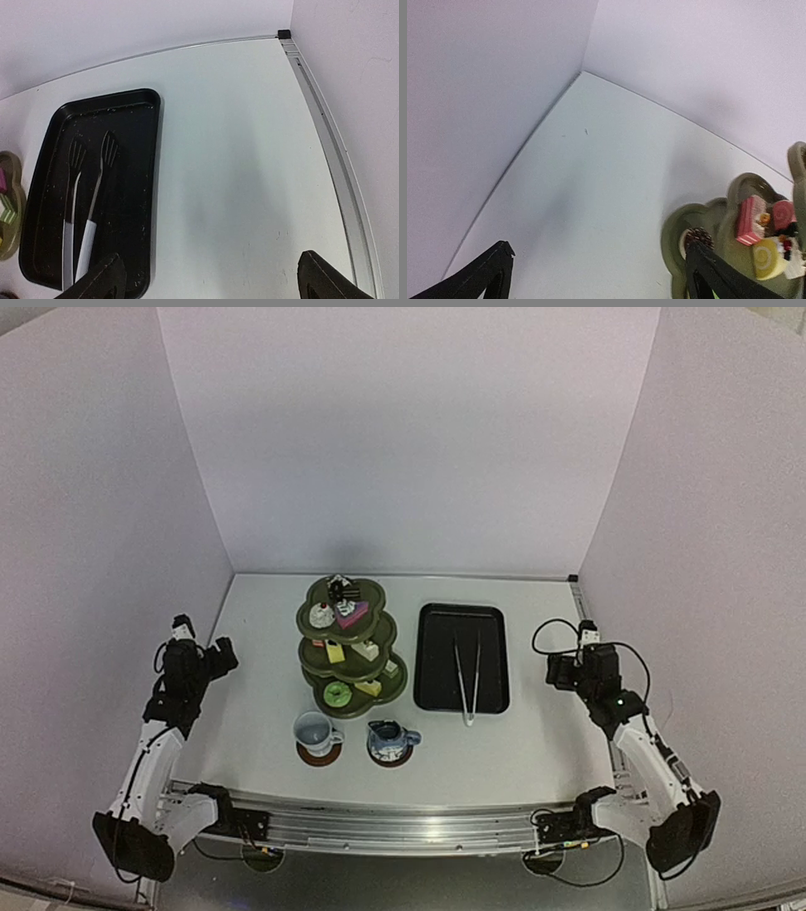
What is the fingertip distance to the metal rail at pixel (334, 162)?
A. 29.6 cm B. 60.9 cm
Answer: A.
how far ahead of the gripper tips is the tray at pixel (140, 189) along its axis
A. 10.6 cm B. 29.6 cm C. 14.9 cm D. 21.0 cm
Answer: D.
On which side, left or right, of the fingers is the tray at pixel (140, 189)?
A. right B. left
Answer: B.
